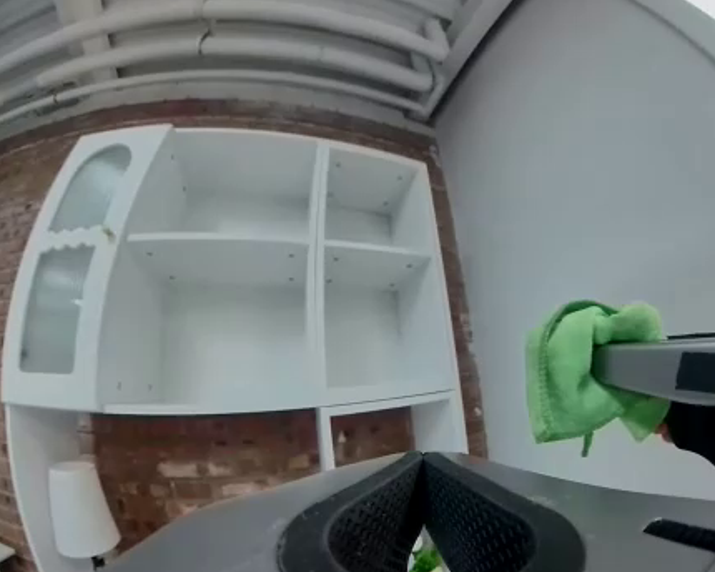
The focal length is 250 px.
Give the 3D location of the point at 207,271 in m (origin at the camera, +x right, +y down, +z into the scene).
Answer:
(-0.371, -0.043, 0.606)

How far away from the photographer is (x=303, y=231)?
80.3cm

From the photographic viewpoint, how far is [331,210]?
0.871m

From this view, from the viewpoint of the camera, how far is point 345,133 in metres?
1.139

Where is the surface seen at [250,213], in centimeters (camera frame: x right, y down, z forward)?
(-33.4, -22.7, 78.4)

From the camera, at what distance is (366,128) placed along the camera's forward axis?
1.197 m

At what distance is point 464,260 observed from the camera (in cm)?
100.6

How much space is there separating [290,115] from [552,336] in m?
1.354

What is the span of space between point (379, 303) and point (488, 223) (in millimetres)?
529

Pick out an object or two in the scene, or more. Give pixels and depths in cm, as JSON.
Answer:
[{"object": "bunched green cloth", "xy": [584, 376], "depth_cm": 11.2}]

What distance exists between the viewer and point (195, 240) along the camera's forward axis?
18.97 inches

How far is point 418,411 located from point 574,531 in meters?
0.670

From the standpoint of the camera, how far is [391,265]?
640mm

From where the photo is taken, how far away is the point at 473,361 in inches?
33.87

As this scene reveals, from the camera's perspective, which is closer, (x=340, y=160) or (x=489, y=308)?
(x=340, y=160)

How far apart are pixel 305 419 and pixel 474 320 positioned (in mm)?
714

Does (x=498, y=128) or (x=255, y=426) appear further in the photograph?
(x=498, y=128)
